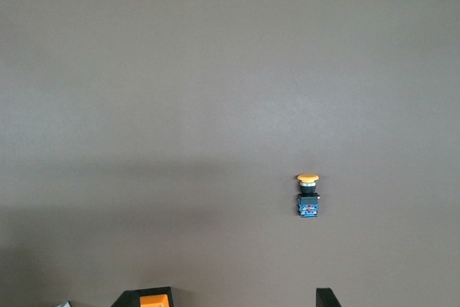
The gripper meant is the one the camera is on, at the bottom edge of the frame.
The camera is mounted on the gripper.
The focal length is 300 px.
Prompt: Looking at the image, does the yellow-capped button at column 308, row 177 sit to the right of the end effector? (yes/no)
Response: Yes

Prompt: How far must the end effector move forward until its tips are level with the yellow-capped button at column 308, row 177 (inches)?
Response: 15.0 in

